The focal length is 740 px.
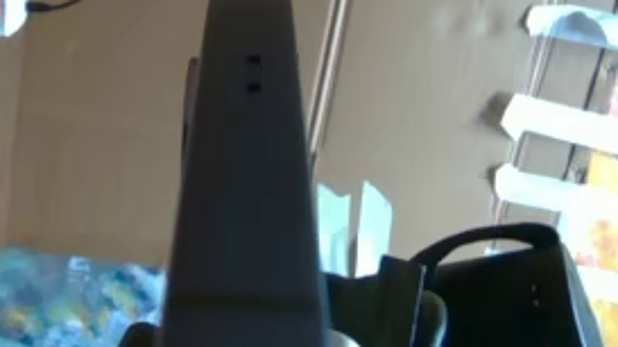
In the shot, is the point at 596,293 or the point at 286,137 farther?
the point at 596,293

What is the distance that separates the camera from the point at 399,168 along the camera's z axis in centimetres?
114.9

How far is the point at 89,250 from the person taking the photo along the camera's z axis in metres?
1.12

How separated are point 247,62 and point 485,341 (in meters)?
0.17

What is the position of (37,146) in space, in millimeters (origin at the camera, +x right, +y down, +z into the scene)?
(-402, -38, 1047)

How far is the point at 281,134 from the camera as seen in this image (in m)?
0.10

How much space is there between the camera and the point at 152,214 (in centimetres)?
111.5

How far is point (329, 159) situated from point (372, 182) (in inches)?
3.00

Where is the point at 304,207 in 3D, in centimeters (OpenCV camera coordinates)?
(-0.1, 0.4, 8.9)

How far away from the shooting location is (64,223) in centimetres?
109.6

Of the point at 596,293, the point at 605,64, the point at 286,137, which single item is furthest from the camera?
the point at 596,293

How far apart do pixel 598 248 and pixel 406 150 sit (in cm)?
36.3

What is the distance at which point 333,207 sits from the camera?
115.1cm

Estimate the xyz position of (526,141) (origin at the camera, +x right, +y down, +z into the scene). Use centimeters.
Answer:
(32.0, -5.1, 117.3)

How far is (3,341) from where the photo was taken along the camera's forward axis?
3.705ft

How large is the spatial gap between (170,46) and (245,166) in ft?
3.20

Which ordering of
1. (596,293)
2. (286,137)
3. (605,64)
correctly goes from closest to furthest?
(286,137) < (605,64) < (596,293)

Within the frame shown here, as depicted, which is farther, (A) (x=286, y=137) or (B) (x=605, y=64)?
(B) (x=605, y=64)

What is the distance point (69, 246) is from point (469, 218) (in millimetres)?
619

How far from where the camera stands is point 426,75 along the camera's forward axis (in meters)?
1.11

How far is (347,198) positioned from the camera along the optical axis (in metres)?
1.15

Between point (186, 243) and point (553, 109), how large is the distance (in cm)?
114.5
